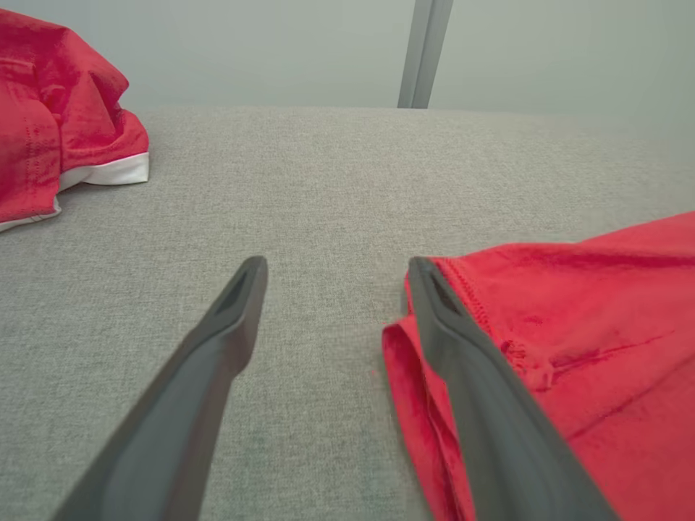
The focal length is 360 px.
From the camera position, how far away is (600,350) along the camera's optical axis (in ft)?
0.63

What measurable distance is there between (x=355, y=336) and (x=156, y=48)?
25.20 inches

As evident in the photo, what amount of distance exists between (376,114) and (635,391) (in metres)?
0.32

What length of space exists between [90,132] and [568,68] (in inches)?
35.64

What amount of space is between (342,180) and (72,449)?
0.22 metres

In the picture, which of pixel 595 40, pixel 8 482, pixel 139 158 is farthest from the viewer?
pixel 595 40

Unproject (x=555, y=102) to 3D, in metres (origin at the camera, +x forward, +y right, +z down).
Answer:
(0.819, 0.478, -0.364)

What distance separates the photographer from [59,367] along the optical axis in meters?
0.15

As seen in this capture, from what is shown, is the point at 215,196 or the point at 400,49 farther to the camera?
the point at 400,49

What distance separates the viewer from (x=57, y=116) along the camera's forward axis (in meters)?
0.22

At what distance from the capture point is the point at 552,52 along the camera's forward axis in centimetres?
72.6

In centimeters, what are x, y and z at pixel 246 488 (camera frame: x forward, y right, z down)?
(13.6, -3.9, 8.9)

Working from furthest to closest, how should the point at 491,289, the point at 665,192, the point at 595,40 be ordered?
1. the point at 595,40
2. the point at 665,192
3. the point at 491,289

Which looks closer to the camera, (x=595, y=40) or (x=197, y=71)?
(x=197, y=71)

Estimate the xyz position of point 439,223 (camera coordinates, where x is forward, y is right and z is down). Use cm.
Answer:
(24.7, 6.2, -2.5)

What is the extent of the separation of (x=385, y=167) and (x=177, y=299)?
0.622 ft

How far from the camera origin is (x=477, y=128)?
1.195 feet

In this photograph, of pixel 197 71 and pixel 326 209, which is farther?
pixel 197 71

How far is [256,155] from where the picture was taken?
0.945 feet

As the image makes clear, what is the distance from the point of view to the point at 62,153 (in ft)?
0.70

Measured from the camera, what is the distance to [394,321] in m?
0.19

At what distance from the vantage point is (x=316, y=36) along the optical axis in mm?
610

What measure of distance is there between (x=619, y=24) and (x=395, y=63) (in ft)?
1.55
